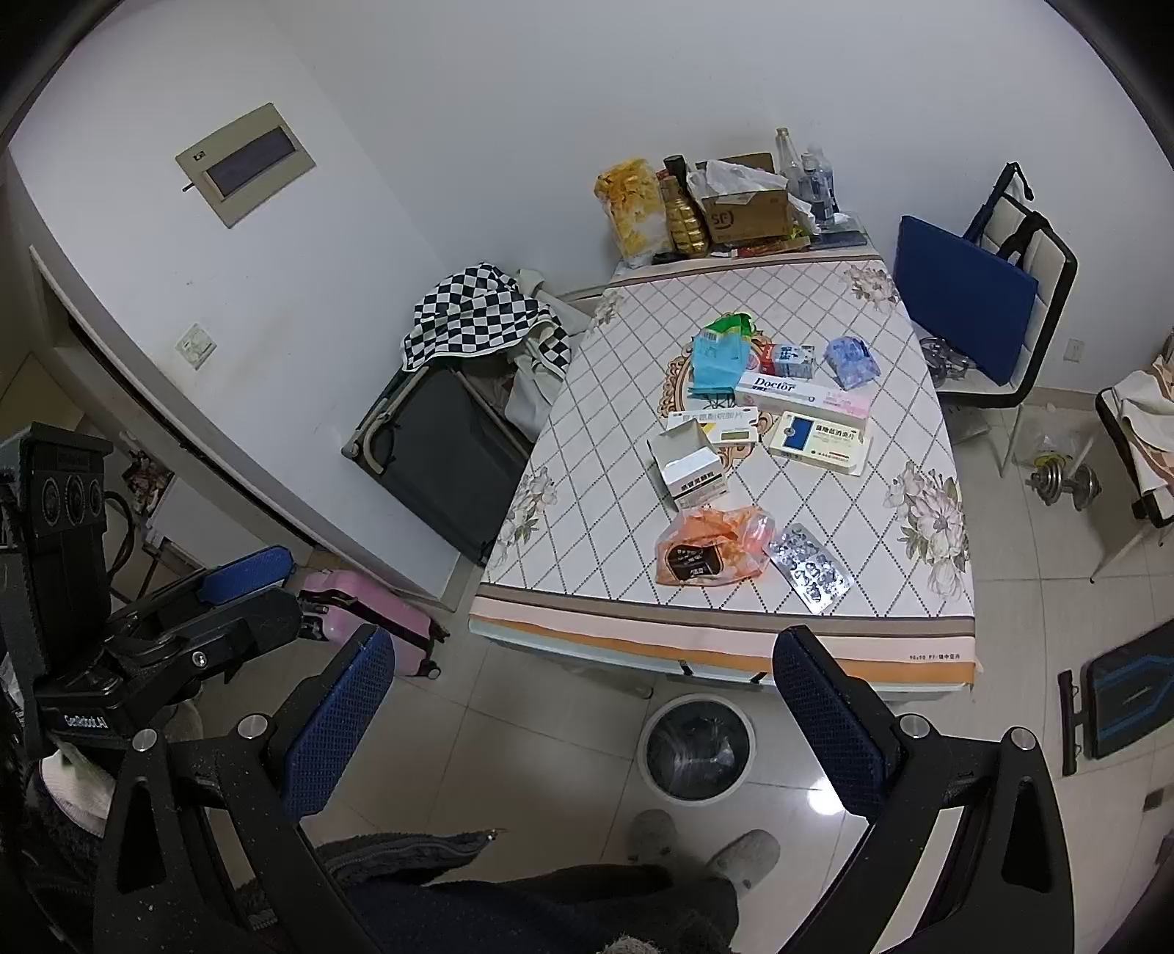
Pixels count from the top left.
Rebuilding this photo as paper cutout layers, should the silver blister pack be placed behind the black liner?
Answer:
no
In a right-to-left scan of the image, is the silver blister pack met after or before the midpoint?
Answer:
before
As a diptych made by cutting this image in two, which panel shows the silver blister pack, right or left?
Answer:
right
